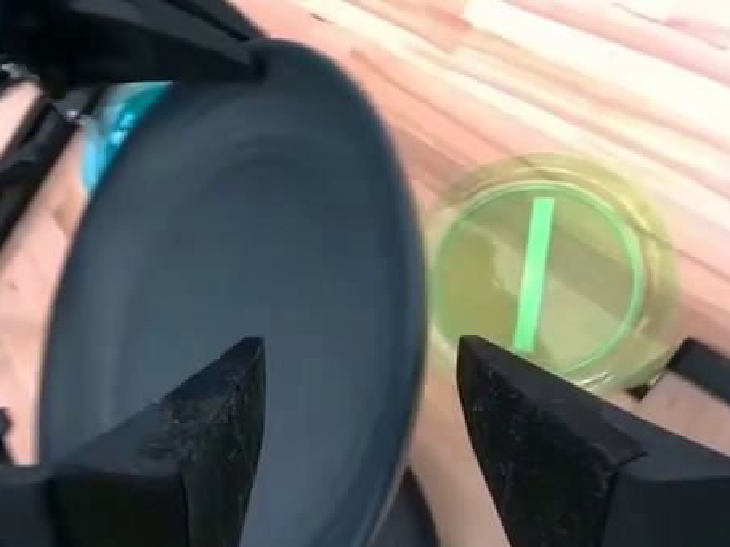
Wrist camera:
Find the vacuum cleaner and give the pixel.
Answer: The camera can't see the vacuum cleaner from here.
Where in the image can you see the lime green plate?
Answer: 547,271
